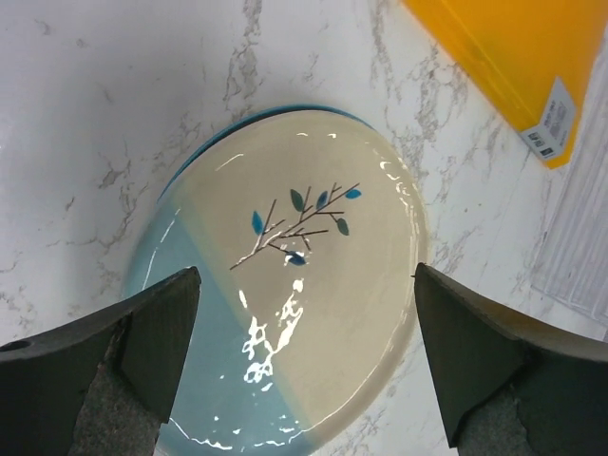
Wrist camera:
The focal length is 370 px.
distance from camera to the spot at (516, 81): 32.2 cm
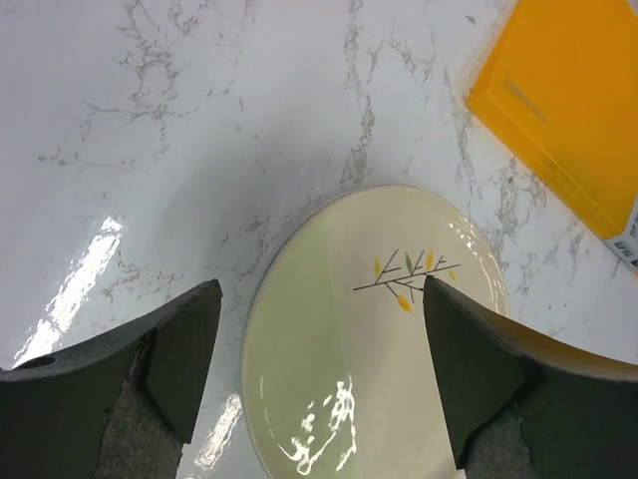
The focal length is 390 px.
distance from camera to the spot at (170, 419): 10.2 cm
